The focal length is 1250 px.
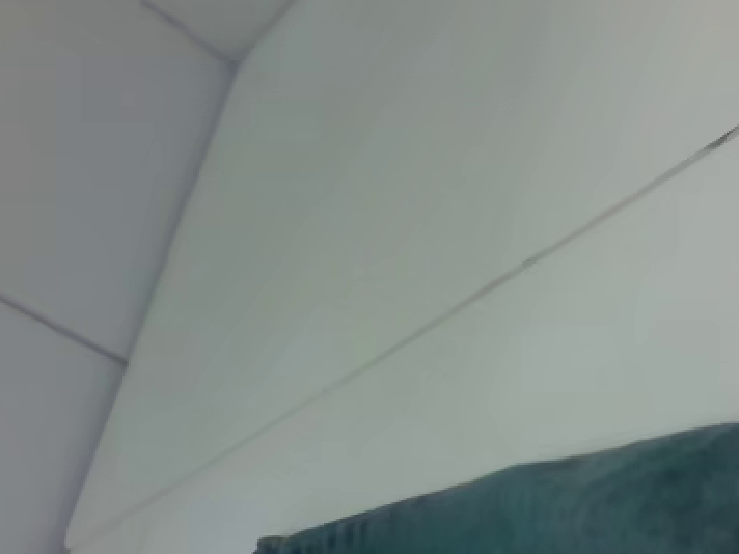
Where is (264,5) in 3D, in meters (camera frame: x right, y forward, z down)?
(-0.101, 1.224, -0.259)

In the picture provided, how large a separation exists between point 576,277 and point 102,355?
0.637 meters

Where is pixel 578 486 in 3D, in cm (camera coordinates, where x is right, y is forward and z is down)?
(6.4, 38.6, 6.5)

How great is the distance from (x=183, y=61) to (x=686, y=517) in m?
0.995

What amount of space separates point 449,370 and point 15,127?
0.656 metres

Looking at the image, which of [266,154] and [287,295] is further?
[266,154]

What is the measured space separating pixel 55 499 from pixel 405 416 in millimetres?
503

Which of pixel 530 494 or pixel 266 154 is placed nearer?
pixel 530 494

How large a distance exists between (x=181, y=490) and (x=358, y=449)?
0.232m

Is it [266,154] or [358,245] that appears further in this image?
[266,154]

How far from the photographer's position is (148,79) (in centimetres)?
121.7

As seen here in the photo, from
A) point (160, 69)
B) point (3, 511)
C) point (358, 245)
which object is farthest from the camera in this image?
point (160, 69)

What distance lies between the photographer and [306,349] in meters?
0.753

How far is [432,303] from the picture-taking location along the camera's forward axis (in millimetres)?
634

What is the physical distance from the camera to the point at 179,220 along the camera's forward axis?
3.862 feet

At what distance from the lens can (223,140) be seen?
3.960ft

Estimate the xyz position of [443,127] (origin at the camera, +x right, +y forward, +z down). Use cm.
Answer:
(4.3, 74.7, -8.7)

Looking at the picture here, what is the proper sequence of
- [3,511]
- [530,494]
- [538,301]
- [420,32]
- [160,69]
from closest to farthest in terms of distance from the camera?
[530,494]
[538,301]
[420,32]
[3,511]
[160,69]

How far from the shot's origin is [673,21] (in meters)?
0.571

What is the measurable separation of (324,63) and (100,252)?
26.5 cm

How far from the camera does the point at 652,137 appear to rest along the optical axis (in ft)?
1.756

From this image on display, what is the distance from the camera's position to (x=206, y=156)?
48.36 inches

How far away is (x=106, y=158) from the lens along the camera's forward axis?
3.791 ft
